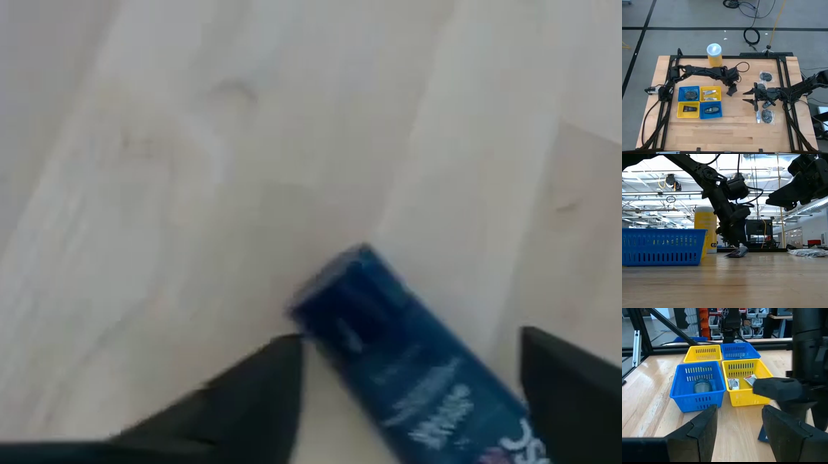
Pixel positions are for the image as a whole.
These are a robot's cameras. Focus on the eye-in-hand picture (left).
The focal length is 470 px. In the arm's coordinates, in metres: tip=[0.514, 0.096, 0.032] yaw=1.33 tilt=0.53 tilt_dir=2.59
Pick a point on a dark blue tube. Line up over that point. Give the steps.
Dark blue tube: at (422, 389)
Spot straight below the gripper: (408, 343)
Offset right in the image ≈ 0.002 m
Offset up in the image ≈ -0.010 m
Image right, in the arm's axes = (cos(yaw), sin(yaw)) = (cos(1.33), sin(1.33)) = (0.238, 0.971)
Image up, in the arm's axes = (-sin(yaw), cos(yaw)) = (-0.971, 0.238)
Move = offset right × image right + offset up × image up = 0.002 × (0.238, 0.971) + (-0.010) × (-0.971, 0.238) = (0.010, 0.000) m
Goal = tip + move = (0.514, 0.096) + (0.010, 0.000) = (0.524, 0.096) m
Distance to move = √(0.010² + 0.000²) = 0.010 m
Already lined up (within 0.02 m)? 0.010 < 0.02, so yes
